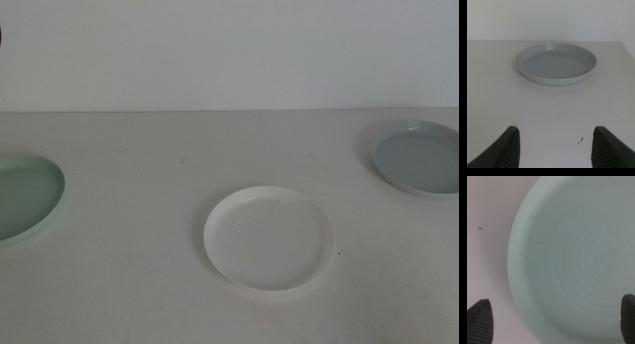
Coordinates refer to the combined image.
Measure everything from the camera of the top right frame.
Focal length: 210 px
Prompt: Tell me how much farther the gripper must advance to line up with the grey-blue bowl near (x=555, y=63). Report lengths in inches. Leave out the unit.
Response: 15.7

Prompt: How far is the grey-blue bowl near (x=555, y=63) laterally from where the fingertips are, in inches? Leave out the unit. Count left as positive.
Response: -0.7

